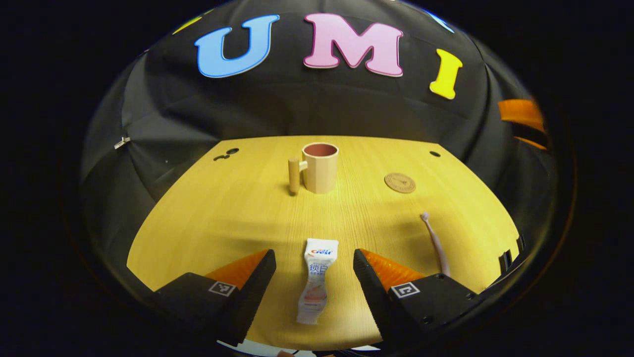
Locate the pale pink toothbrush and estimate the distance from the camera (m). (x=434, y=241), 0.23 m
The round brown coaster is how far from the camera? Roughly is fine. ~0.38 m
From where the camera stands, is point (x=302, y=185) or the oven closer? not in this picture
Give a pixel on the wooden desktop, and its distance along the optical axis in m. (x=237, y=208), 0.31 m
